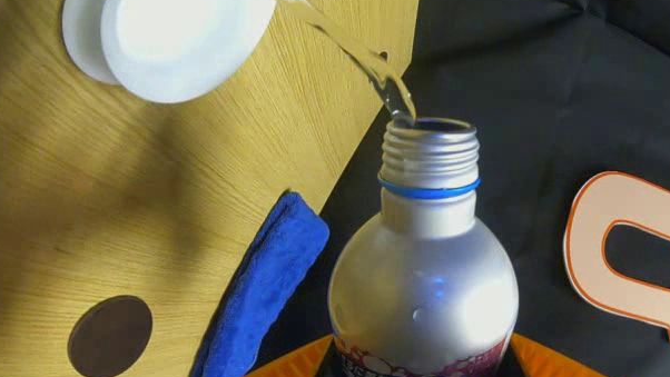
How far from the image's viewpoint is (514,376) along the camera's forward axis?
9.1 centimetres

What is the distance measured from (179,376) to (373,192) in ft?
1.240

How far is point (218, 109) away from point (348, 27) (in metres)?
0.207

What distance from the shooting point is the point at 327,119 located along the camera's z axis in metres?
0.428

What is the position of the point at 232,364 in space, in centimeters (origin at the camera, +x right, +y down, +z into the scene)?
(-12.2, 21.1, 33.3)

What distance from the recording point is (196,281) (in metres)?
0.285

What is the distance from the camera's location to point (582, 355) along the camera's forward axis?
0.329 meters

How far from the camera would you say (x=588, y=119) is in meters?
0.478

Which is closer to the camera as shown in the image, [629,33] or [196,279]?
[196,279]

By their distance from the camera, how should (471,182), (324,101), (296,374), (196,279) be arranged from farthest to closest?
(324,101)
(196,279)
(296,374)
(471,182)

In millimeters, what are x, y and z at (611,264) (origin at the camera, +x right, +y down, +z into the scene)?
(374, 126, 377)

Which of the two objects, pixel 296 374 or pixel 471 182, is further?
pixel 296 374

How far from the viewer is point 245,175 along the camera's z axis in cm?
30.7

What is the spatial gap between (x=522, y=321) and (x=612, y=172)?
309mm

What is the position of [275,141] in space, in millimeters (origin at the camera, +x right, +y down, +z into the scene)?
(-58, -49, 336)

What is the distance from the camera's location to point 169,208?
22.3 centimetres

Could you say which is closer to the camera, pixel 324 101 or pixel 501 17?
pixel 324 101

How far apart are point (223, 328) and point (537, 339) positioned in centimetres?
36.6

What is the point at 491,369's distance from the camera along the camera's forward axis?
9.3 centimetres

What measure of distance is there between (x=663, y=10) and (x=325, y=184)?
73.3 cm

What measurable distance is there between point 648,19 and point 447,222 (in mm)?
761

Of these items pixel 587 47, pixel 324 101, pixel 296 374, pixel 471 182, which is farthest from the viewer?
pixel 587 47

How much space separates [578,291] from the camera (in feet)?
1.213
